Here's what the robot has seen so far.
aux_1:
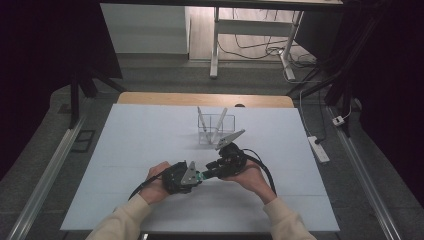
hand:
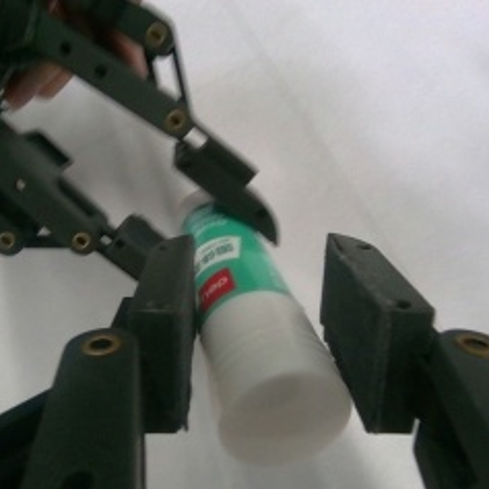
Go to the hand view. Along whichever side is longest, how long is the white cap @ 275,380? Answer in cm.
roughly 3.1cm

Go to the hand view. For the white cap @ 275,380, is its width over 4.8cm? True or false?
false

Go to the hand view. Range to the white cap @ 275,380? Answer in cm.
roughly 7.4cm

